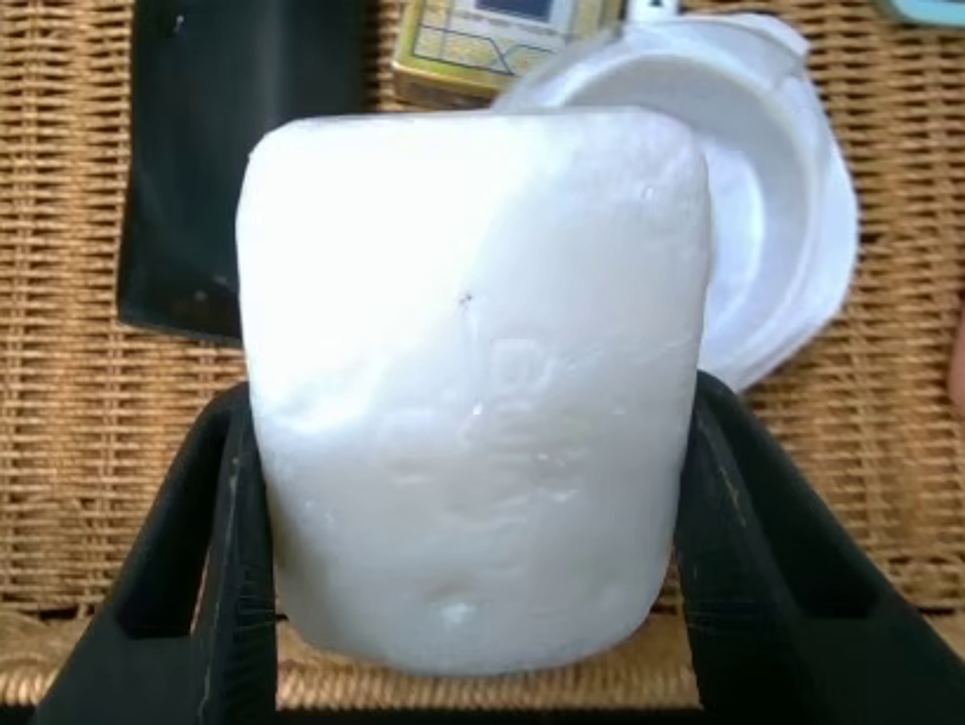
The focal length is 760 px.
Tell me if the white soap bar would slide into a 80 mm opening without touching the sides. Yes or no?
Yes

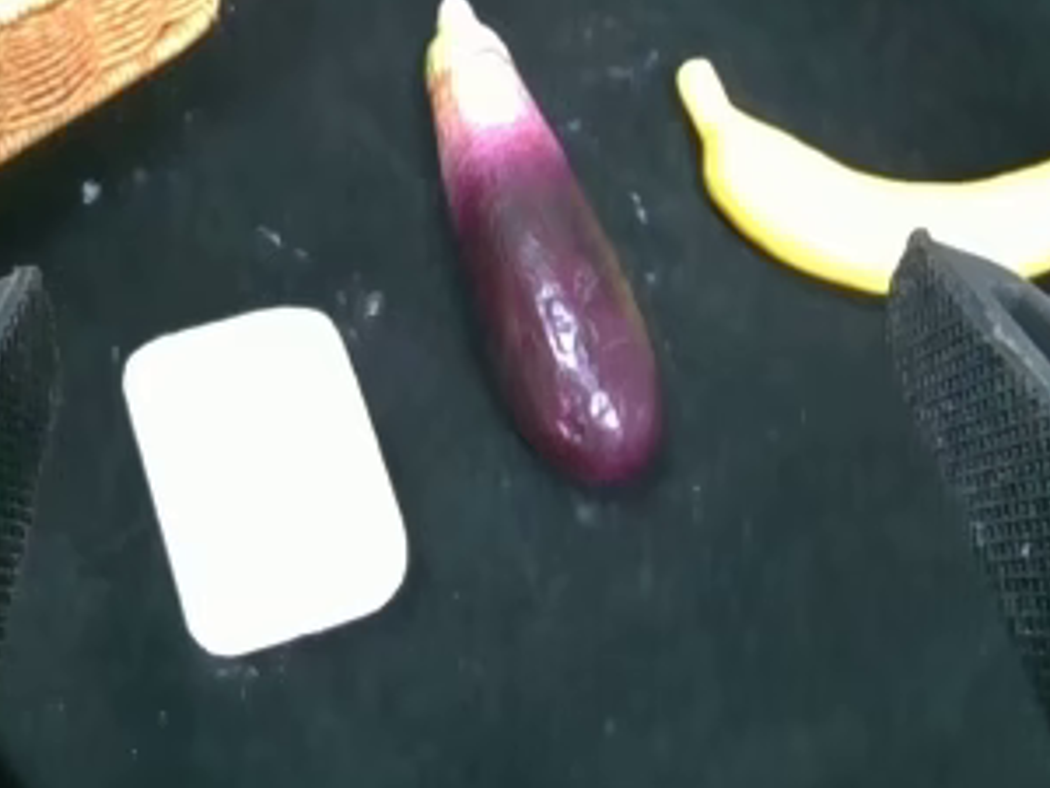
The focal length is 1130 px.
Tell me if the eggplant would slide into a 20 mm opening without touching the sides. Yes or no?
No

